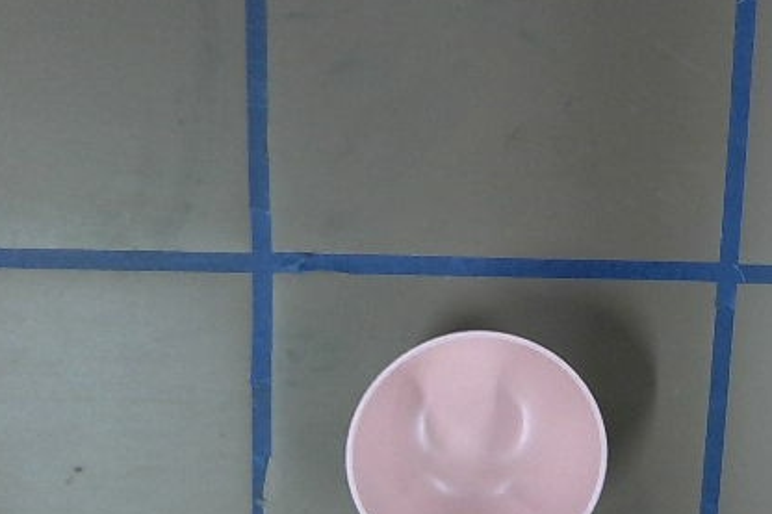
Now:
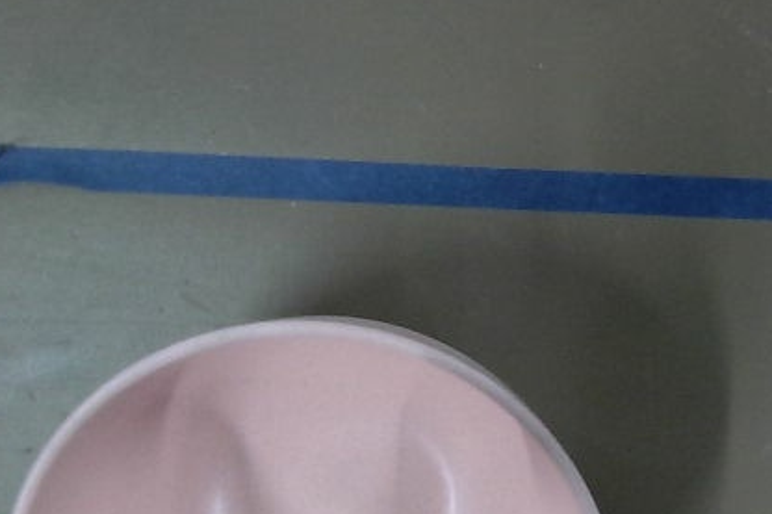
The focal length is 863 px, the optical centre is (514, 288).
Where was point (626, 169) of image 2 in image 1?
[605, 258]
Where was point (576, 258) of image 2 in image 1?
[582, 301]
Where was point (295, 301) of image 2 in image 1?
[451, 325]
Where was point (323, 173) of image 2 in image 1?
[462, 263]
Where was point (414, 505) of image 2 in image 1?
[505, 423]
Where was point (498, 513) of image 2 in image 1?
[548, 424]
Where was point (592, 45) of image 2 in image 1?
[588, 202]
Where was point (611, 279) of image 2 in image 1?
[599, 310]
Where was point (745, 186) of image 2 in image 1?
[661, 265]
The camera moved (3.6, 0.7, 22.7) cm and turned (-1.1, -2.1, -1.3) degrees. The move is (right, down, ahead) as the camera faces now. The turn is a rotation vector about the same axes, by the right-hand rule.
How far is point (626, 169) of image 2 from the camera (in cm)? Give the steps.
Same point in image 1: (605, 258)
Lens distortion: small
With the camera's turn undone = (605, 258) rotated by (1.1, 2.1, 1.3) degrees = (638, 244)
Disparity in y = 244 - 169 = 75 px
Pixels from centre = 244 - 288 = -44 px
Depth = (focal length * move down - pixels from centre * move ahead) / disparity = (863 * 0.7 - (-44) * 22.7) / 75 = (604.1 - (-998.8)) / 75 = 1602.9 / 75 = 21.4 cm
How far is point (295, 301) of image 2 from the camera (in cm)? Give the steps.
Same point in image 1: (451, 325)
Lens distortion: small
With the camera's turn undone = (451, 325) rotated by (1.1, 2.1, 1.3) degrees = (482, 307)
Disparity in x = 482 - 295 = 187 px
Pixels from centre = 482 - 514 = -32 px
Depth = (focal length * move right - pixels from centre * move ahead) / disparity = (863 * 3.6 - (-32) * 22.7) / 187 = (3106.8 - (-726.4)) / 187 = 3833.2 / 187 = 20.5 cm
